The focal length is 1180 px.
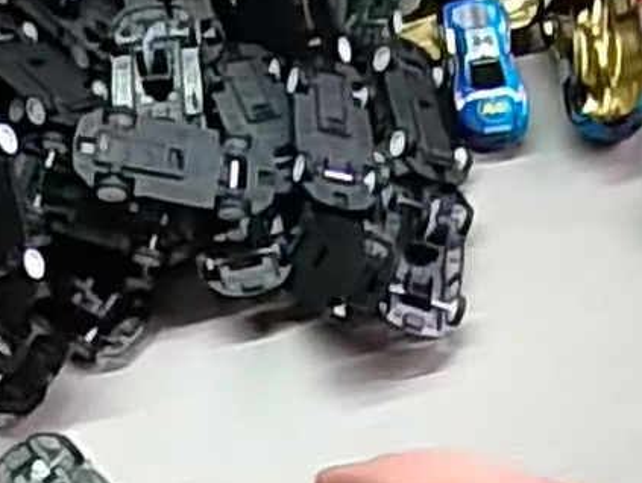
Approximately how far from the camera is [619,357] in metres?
0.392

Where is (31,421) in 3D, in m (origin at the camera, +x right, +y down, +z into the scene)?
(-0.092, 0.057, 0.385)

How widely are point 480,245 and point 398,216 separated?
0.106 ft

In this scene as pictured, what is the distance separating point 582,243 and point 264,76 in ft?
0.421

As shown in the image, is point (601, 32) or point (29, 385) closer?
point (29, 385)

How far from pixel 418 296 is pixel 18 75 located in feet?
0.506

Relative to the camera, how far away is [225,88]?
422 millimetres

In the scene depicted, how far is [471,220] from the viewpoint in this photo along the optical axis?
1.359 ft

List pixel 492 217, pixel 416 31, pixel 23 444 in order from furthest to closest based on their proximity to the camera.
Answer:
pixel 416 31
pixel 492 217
pixel 23 444

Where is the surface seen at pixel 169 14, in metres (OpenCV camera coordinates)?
(-0.053, -0.080, 0.421)

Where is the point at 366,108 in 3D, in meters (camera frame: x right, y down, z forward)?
(0.017, -0.048, 0.428)

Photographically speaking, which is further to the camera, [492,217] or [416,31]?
[416,31]

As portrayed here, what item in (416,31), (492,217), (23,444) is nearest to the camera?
(23,444)

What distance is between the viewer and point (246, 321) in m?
0.405

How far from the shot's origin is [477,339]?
0.396 m

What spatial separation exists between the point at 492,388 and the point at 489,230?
5.9 centimetres

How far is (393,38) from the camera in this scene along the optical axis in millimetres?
445

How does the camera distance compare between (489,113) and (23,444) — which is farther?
(489,113)

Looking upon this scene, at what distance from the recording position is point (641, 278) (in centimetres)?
40.3

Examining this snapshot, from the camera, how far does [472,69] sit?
1.429 feet

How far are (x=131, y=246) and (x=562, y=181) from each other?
0.502ft

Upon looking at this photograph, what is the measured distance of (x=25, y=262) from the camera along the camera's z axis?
0.363 meters

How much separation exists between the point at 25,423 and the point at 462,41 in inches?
8.08
